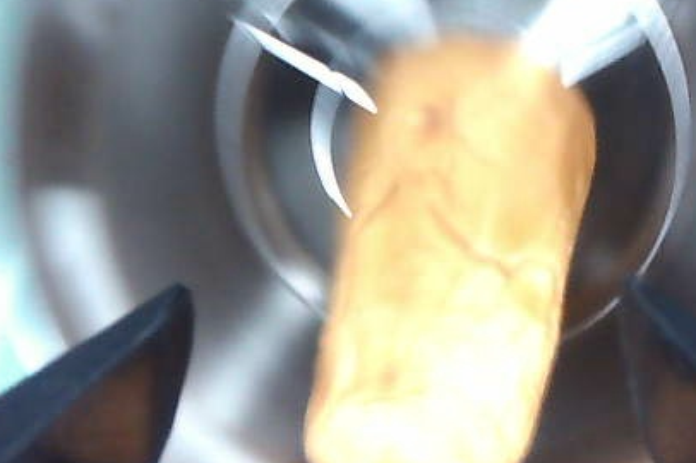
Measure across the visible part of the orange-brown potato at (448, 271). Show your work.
Actual span ≈ 4.6 cm
Edge pixels: (339, 250), (564, 294)
Span in pixels = √((564 - 339)² + (294 - 250)²) = 229 px
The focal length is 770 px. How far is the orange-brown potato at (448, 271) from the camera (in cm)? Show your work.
Depth = focal length × actual span / span in pixels = 770 × 4.6 / 229 = 15.5 cm
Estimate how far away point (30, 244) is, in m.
0.157
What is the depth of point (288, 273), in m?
0.199
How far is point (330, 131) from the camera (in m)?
0.200
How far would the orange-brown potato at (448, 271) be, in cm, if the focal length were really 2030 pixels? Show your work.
Depth = focal length × actual span / span in pixels = 2030 × 4.6 / 229 = 40.8 cm
